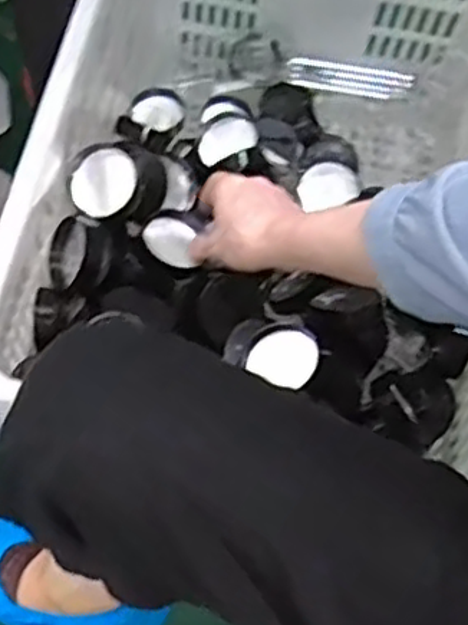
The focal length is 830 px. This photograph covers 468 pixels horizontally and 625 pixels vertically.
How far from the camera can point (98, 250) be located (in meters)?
0.707

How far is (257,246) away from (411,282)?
0.482 feet

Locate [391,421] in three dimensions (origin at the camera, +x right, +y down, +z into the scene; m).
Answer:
(0.129, 0.091, 0.695)

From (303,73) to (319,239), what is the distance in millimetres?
466

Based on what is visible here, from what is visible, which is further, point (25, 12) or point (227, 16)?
point (227, 16)

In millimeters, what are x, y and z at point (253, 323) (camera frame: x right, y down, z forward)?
(16, 10, 703)

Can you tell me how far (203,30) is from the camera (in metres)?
1.005

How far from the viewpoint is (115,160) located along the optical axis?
2.393 feet

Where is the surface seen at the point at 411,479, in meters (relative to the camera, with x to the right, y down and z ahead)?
(0.099, 0.094, 0.469)

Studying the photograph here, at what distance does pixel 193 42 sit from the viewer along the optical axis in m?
1.018

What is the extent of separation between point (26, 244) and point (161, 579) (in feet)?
1.124

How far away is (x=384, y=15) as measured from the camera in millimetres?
968

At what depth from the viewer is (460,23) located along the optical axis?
0.947 m

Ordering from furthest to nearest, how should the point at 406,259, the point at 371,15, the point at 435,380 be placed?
the point at 371,15, the point at 435,380, the point at 406,259

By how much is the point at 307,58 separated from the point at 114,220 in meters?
0.408

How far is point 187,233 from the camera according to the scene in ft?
2.492

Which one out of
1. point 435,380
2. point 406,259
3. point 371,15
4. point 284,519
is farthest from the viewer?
point 371,15

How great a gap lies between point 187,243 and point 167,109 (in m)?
0.253

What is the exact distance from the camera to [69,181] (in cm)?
73.1

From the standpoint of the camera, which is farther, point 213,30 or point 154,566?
point 213,30

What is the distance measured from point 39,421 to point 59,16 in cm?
52.5

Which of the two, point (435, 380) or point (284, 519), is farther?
point (435, 380)

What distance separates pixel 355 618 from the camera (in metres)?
0.425
